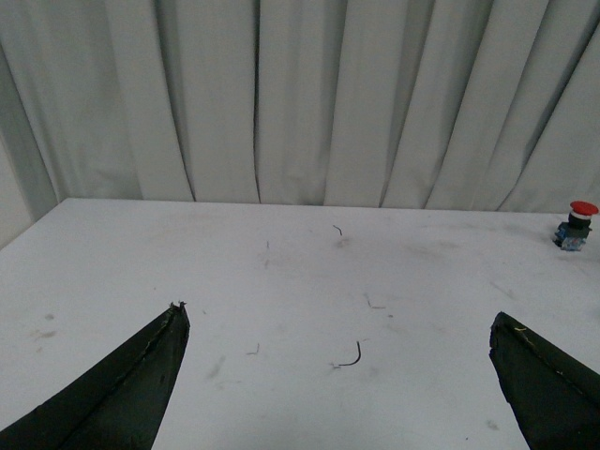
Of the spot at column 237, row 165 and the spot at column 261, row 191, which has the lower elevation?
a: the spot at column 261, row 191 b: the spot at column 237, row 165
a
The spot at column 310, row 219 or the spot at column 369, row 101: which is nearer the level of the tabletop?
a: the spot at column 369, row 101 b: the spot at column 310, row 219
b
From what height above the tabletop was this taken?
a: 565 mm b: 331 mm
b
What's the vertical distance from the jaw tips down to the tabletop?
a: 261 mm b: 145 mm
a
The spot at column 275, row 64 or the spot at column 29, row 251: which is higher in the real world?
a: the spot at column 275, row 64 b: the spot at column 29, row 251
a
